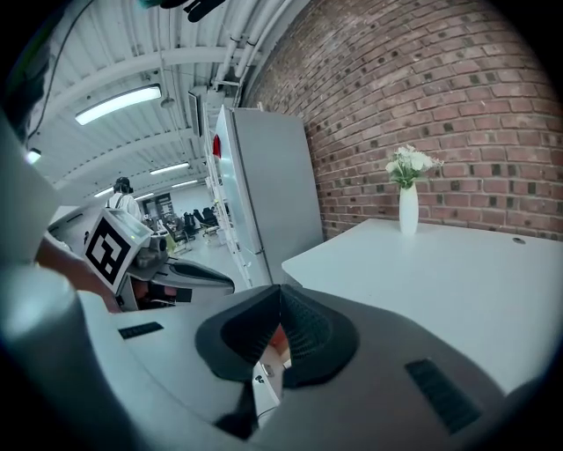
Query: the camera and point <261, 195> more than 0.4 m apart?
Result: Yes.
